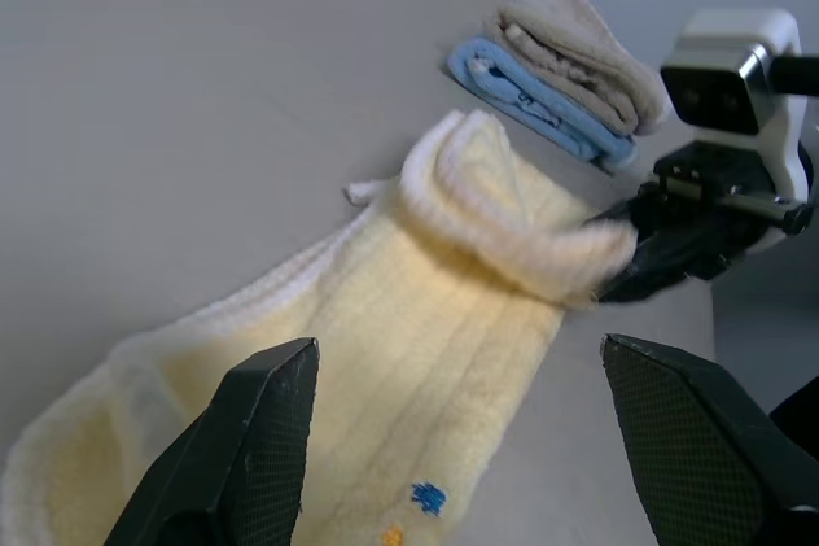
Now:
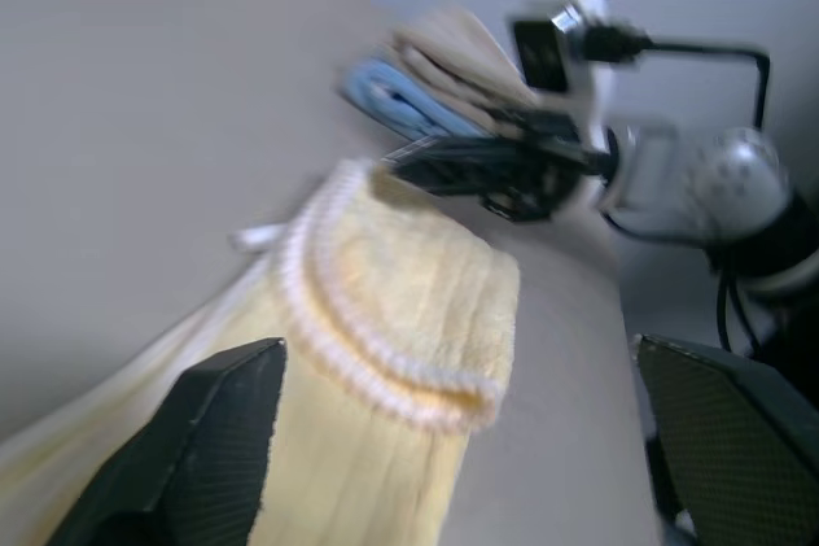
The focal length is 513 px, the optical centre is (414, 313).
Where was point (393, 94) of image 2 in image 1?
[493, 70]
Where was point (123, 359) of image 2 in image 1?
[254, 277]
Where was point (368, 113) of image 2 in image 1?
[468, 89]
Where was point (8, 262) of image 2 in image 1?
[172, 195]
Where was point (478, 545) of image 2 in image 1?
[542, 468]
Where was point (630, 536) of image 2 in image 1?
hidden
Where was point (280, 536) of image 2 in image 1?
[372, 423]
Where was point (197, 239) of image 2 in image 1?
[314, 188]
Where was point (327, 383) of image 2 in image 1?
[417, 313]
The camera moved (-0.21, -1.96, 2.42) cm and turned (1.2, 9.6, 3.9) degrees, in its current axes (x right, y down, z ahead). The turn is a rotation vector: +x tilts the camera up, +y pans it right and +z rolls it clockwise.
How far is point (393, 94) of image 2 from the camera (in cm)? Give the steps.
Same point in image 1: (493, 70)
Lens distortion: small
Corrected for the turn = (493, 70) rotated by (-1.2, -9.6, -3.9) degrees = (390, 83)
Shift in y = 83 - 94 = -11 px
Pixels from centre = 83 - 313 = -230 px
Depth = (focal length * move down - pixels from centre * move ahead) / shift = (513 * (-1.96) - (-230) * 2.42) / (-11) = (-1005.48 - (-556.6)) / (-11) = -448.88 / (-11) = 40.8 cm
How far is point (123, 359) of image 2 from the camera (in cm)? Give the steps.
Same point in image 1: (254, 277)
Lens distortion: small
Corrected for the turn = (254, 277) rotated by (-1.2, -9.6, -3.9) degrees = (152, 300)
Shift in y = 300 - 359 = -59 px
Pixels from centre = 300 - 313 = -13 px
Depth = (focal length * move down - pixels from centre * move ahead) / shift = (513 * (-1.96) - (-13) * 2.42) / (-59) = (-1005.48 - (-31.46)) / (-59) = -974.02 / (-59) = 16.5 cm
